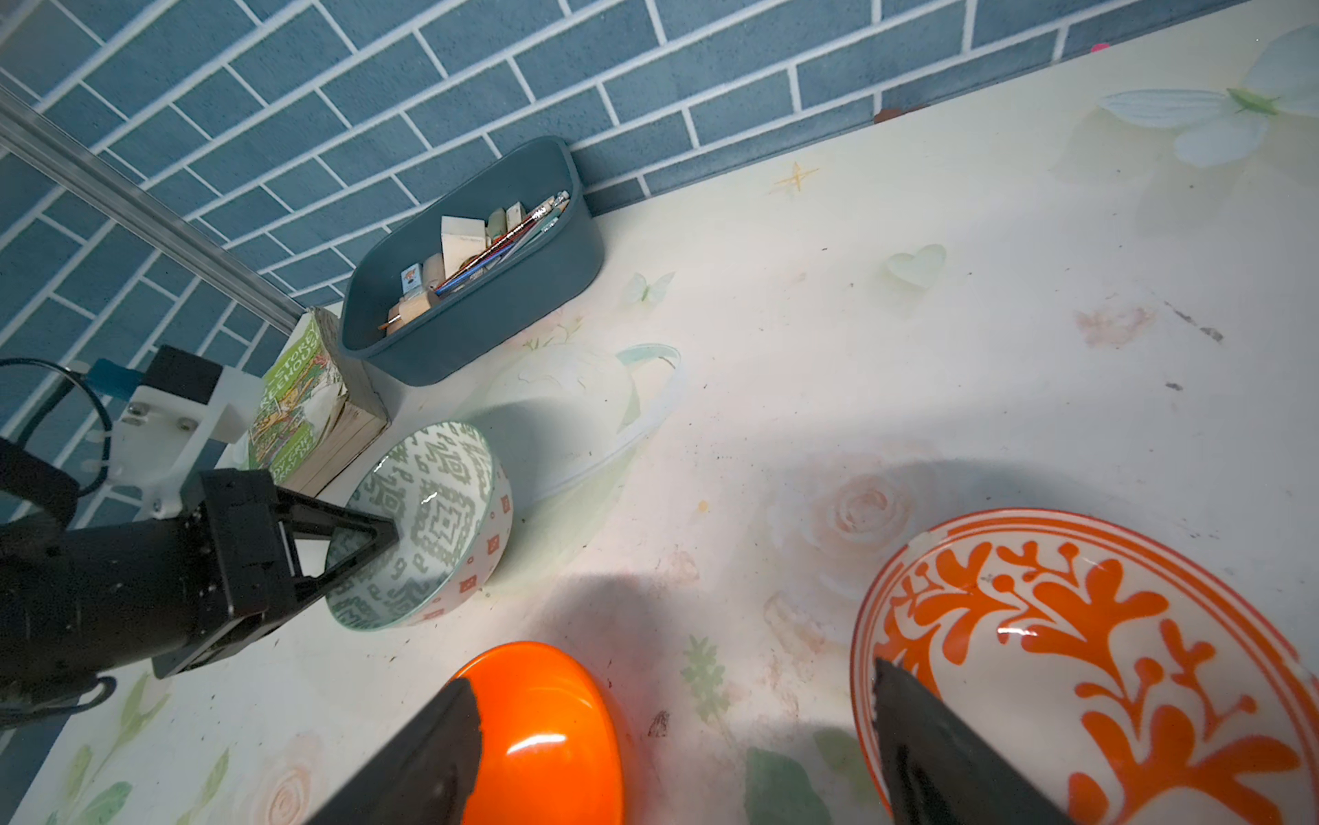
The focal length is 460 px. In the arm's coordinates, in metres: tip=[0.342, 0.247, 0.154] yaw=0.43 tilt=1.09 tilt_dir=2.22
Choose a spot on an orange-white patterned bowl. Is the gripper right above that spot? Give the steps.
Orange-white patterned bowl: at (1070, 643)
Where the gripper would land: (794, 726)
Error right in the image ≈ 0.110 m
Error up in the image ≈ 0.023 m
Image right, in the arm's axes = (cos(yaw), sin(yaw)) = (cos(0.43), sin(0.43)) = (0.909, 0.417)
Image up, in the arm's axes = (-sin(yaw), cos(yaw)) = (-0.417, 0.909)
Move = error right * image right + error up * image up = 0.110 * (0.909, 0.417) + 0.023 * (-0.417, 0.909) = (0.090, 0.067) m
New position = tip + move = (0.342, 0.247) + (0.090, 0.067) = (0.432, 0.314) m
Distance to move = sqrt(0.090^2 + 0.067^2) = 0.112 m
Lined up (within 0.02 m)? 0.112 >= 0.02, so no
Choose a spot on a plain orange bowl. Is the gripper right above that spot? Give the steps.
Plain orange bowl: at (550, 729)
Where the gripper would land: (794, 726)
Error right in the image ≈ -0.113 m
Error up in the image ≈ -0.001 m
Image right, in the arm's axes = (cos(yaw), sin(yaw)) = (cos(0.43), sin(0.43)) = (0.909, 0.417)
Image up, in the arm's axes = (-sin(yaw), cos(yaw)) = (-0.417, 0.909)
Move = error right * image right + error up * image up = -0.113 * (0.909, 0.417) + (-0.001) * (-0.417, 0.909) = (-0.102, -0.048) m
New position = tip + move = (0.342, 0.247) + (-0.102, -0.048) = (0.240, 0.199) m
Distance to move = sqrt((-0.102)^2 + (-0.048)^2) = 0.113 m
Lined up (within 0.02 m)? 0.113 >= 0.02, so no
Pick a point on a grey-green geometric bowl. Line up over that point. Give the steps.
Grey-green geometric bowl: at (421, 521)
Where the gripper would land: (794, 726)
Error right in the image ≈ -0.214 m
Error up in the image ≈ 0.105 m
Image right, in the arm's axes = (cos(yaw), sin(yaw)) = (cos(0.43), sin(0.43)) = (0.909, 0.417)
Image up, in the arm's axes = (-sin(yaw), cos(yaw)) = (-0.417, 0.909)
Move = error right * image right + error up * image up = -0.214 * (0.909, 0.417) + 0.105 * (-0.417, 0.909) = (-0.238, 0.006) m
New position = tip + move = (0.342, 0.247) + (-0.238, 0.006) = (0.104, 0.253) m
Distance to move = sqrt((-0.238)^2 + 0.006^2) = 0.238 m
Lined up before the move (within 0.02 m)? 0.238 >= 0.02, so no
